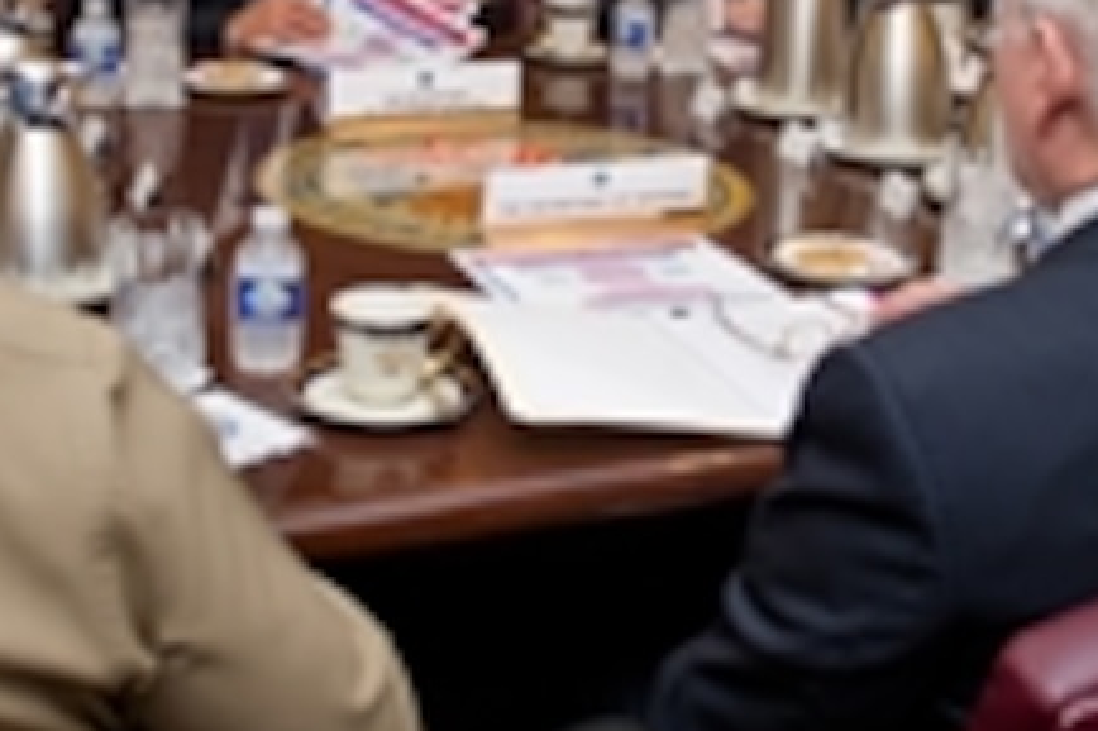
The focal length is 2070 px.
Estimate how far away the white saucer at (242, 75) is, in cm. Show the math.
Opposite edges: (183, 78), (288, 78)
Physical size ≈ 14.1 cm
Apparent size = 288 - 183 = 105 px
Depth = focal length · physical size / apparent size = 2070 · 14.1 / 105 = 278.0 cm
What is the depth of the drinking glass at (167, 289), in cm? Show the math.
Opposite edges: (181, 208), (184, 393)
Physical size ≈ 15.9 cm
Apparent size = √((184 - 181)² + (393 - 208)²) = 185 px
Depth = focal length · physical size / apparent size = 2070 · 15.9 / 185 = 177.9 cm
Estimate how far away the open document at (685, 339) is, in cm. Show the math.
Opposite edges: (452, 304), (864, 328)
Physical size ≈ 37.7 cm
Apparent size = √((864 - 452)² + (328 - 304)²) = 413 px
Depth = focal length · physical size / apparent size = 2070 · 37.7 / 413 = 189.0 cm
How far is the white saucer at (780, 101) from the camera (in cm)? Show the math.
Opposite edges: (730, 88), (826, 114)
Physical size ≈ 13.3 cm
Apparent size = √((826 - 730)² + (114 - 88)²) = 99 px
Depth = focal length · physical size / apparent size = 2070 · 13.3 / 99 = 278.1 cm
